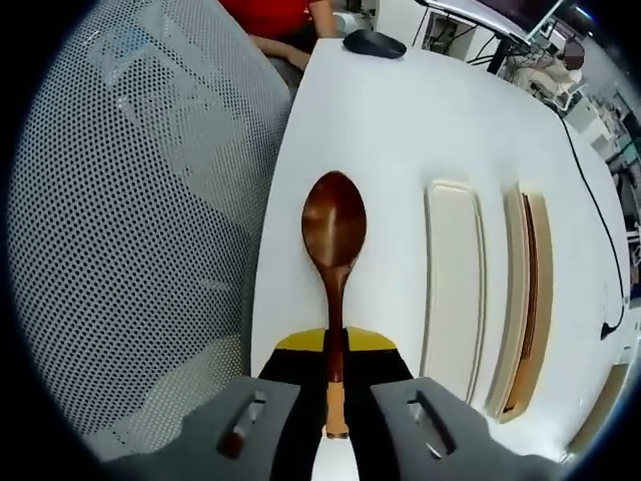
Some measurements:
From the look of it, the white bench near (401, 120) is 19.2 cm from the camera.
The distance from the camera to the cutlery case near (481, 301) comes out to 13.9 cm.
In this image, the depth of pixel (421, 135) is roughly 18.6 cm.
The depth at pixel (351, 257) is 13.1 cm.
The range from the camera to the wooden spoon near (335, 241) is 13.2 cm.
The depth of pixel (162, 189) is 9.7 cm.
